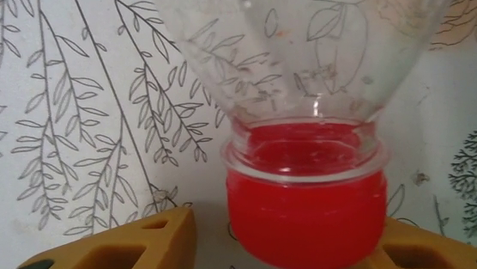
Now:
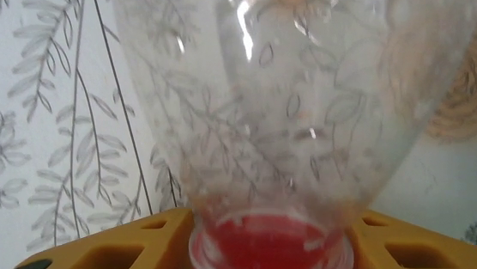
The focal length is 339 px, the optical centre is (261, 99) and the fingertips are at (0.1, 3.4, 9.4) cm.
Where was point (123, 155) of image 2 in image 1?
[101, 94]
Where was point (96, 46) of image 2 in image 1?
out of view
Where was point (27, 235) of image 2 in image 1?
[15, 186]
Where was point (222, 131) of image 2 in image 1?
[200, 58]
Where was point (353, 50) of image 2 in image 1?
out of view
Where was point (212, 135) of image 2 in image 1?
[190, 63]
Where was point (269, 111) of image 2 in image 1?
[247, 32]
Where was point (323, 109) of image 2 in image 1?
[302, 25]
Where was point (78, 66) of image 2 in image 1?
[41, 6]
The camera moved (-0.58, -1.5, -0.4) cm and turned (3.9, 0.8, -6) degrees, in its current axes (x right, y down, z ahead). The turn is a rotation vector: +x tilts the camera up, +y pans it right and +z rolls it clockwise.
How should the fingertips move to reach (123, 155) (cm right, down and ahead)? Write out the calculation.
In image 1: (101, 94)
Lens distortion: small
Corrected for the turn = (101, 94) rotated by (-3.9, -0.8, 6) degrees = (95, 100)
Parallax in y = 100 - 155 = -55 px
Pixels from centre = 100 - 99 = 1 px
Depth = (focal length · move down - pixels from centre · move ahead) / parallax = (339 · (-1.5) - 1 · (-0.4)) / (-55) = (-508.5 - (-0.4)) / (-55) = -508.1 / (-55) = 9.2 cm
Right of the camera = (x - centre x) · depth / focal length = (123 - 261) · 9.2 / 339 = -3.7 cm
Down from the camera = (y - centre y) · depth / focal length = (155 - 99) · 9.2 / 339 = 1.5 cm
From the fingertips = (right, down, depth) - fingertips = (-3.7, 1.5, 9.2) - (0.1, 3.4, 9.4) = (-3.8, -1.9, -0.2) cm
Between the fingers? maybe
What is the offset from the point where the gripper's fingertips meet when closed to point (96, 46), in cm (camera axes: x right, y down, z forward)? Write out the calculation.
In image 1: out of view, so can't triangulate
Depth ≈ 9.1 cm
Right of the camera = (x - centre x) · depth / focal length = (96 - 261) · 9.1 / 339 = -4.4 cm
Down from the camera = (y - centre y) · depth / focal length = (46 - 99) · 9.1 / 339 = -1.4 cm
From the fingertips = (right, down, depth) - fingertips = (-4.4, -1.4, 9.1) - (0.1, 3.4, 9.4) = (-4.5, -4.8, -0.3) cm
Between the fingers? no
